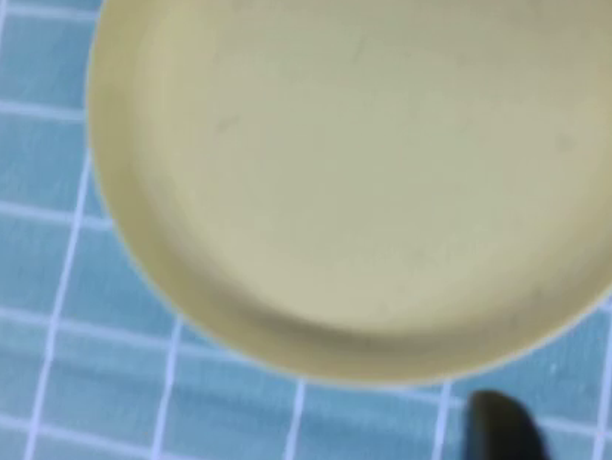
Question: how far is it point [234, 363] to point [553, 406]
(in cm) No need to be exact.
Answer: approx. 12 centimetres

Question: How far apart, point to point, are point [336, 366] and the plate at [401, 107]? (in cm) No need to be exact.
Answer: approx. 10 centimetres

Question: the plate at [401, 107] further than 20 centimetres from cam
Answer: yes

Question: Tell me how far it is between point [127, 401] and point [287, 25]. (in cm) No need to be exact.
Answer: approx. 16 centimetres

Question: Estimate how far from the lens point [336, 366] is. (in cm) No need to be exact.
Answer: approx. 32 centimetres

